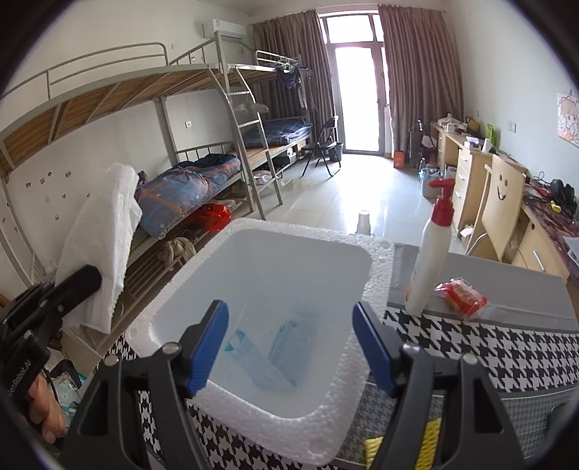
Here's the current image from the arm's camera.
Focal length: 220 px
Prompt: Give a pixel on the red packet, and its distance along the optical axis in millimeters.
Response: [463, 297], 259 mm

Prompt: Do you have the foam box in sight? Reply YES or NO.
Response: YES.

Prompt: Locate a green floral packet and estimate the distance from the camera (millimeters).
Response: I don't see the green floral packet anywhere in the frame.

